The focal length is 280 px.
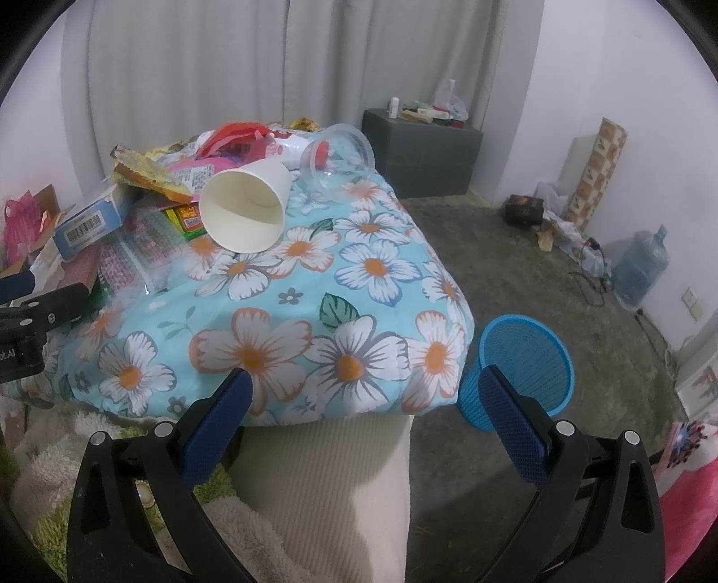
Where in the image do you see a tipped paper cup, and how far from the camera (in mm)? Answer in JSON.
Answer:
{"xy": [244, 208], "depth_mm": 196}

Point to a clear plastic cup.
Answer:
(340,154)

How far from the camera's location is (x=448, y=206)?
121.9cm

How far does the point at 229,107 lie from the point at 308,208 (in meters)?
0.973

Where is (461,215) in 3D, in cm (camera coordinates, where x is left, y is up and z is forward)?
(-43.8, 36.4, 118.0)

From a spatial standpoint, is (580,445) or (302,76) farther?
(302,76)

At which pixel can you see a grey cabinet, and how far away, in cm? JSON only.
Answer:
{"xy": [422, 152], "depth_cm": 105.7}

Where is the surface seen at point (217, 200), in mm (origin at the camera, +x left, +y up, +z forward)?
(105, 67, 170)

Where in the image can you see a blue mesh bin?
(525, 363)

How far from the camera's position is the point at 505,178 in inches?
46.38

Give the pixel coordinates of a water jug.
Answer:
(641, 265)

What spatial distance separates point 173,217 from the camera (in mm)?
183

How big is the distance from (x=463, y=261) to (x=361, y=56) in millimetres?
900

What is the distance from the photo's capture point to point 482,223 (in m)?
1.149

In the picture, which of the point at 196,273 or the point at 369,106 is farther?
the point at 369,106

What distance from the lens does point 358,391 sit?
0.131 metres

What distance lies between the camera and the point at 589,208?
1.026 m

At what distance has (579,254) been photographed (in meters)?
1.005

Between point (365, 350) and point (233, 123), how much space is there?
0.277 meters

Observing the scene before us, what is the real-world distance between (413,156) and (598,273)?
101.4cm

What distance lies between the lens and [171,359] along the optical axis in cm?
11.5

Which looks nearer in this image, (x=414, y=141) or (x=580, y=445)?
(x=580, y=445)
